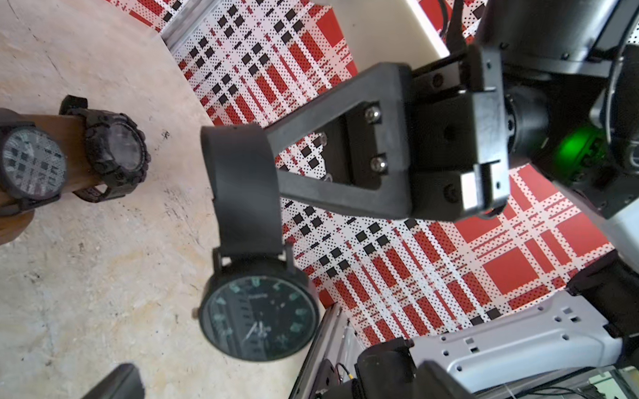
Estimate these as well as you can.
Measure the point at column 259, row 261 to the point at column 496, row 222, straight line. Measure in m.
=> It comes to 0.683 m.
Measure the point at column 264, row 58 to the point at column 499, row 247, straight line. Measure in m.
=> It comes to 0.630 m.
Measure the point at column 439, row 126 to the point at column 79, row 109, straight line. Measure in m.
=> It comes to 0.251 m.
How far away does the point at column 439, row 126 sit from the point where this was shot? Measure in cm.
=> Somewhere near 14.2 cm.
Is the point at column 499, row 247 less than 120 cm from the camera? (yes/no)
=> Yes
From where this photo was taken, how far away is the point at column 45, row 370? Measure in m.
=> Maybe 0.182 m.
